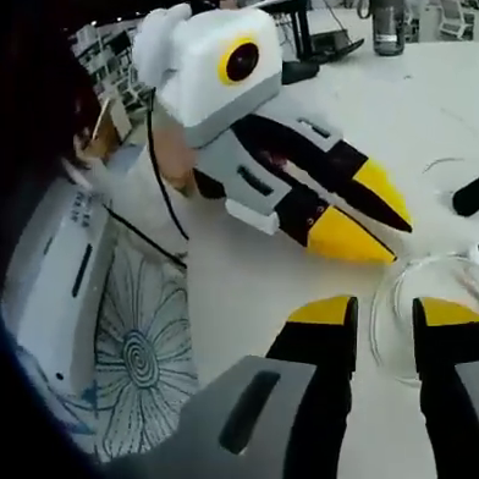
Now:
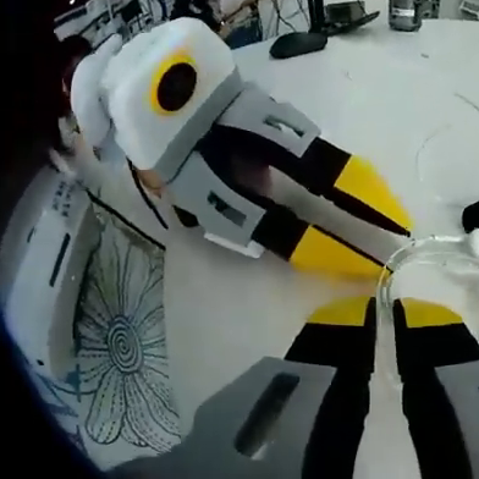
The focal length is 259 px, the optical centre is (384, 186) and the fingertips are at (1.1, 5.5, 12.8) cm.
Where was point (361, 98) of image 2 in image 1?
[356, 116]
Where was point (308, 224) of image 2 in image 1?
[329, 204]
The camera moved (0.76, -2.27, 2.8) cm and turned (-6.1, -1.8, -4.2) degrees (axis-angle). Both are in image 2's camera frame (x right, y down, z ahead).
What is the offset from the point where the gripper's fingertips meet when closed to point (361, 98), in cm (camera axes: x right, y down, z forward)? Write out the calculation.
Same point in image 1: (356, 116)
Lens distortion: too large to triangulate
Estimated depth ≈ 26.1 cm
Right of the camera ≈ -2.4 cm
Down from the camera ≈ -9.3 cm
From the fingertips = (right, down, depth) − fingertips = (-2.4, -9.3, 26.1) − (1.1, 5.5, 12.8) = (-3.5, -14.8, 13.3) cm
Would closing now pinch that exact spot? no
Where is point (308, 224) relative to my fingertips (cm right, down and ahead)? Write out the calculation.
Same point in image 1: (329, 204)
Lens distortion: small
Corrected for the turn = (329, 204) rotated by (6.1, 1.8, 4.2) degrees = (337, 173)
Disparity in y = 173 − 224 = -51 px
Pixels from centre = 173 − 186 = -13 px
Depth = (focal length × move down − pixels from centre × move ahead) ÷ disparity = (259 × (-2.27) − (-13) × 2.8) ÷ (-51) = (-587.93 − (-36.4)) ÷ (-51) = -551.53 ÷ (-51) = 10.8 cm
Right of the camera = (x − centre x) × depth ÷ focal length = (308 − 384) × 10.8 ÷ 259 = -3.2 cm
Down from the camera = (y − centre y) × depth ÷ focal length = (224 − 186) × 10.8 ÷ 259 = 1.6 cm
From the fingertips = (right, down, depth) − fingertips = (-3.2, 1.6, 10.8) − (1.1, 5.5, 12.8) = (-4.3, -3.9, -2.0) cm
Would closing now pinch that exact spot? no
